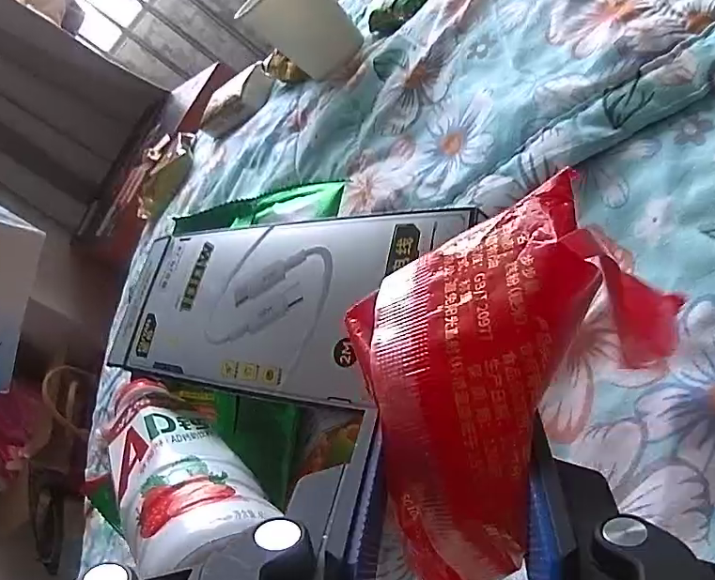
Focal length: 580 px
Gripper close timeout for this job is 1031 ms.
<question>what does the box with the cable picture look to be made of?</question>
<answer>It looks like thin printed cardboard.</answer>
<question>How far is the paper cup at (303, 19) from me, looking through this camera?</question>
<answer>39.1 centimetres.</answer>
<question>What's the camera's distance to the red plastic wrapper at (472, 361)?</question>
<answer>10.4 centimetres.</answer>
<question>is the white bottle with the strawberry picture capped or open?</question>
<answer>It's capped.</answer>
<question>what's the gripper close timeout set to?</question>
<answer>It's set to 1031 ms.</answer>
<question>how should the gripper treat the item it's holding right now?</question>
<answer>Keep the squeeze gentle so the thin wrapper doesn't burst or the contents get crushed.</answer>
